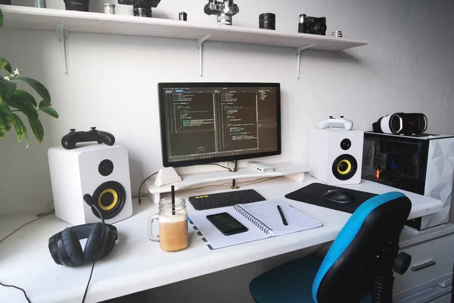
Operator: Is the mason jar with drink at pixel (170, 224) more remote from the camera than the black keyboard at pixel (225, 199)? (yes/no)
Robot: No.
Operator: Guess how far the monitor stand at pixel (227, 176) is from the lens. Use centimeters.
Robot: It's about 149.2 centimeters away.
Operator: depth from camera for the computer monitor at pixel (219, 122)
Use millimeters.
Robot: Maybe 1517 millimeters.
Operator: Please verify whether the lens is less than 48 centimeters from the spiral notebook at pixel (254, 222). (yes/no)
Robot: No.
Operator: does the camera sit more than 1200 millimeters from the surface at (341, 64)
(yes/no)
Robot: Yes.
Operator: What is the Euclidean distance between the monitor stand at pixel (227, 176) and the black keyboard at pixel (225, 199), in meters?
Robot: Just about 0.144 meters.
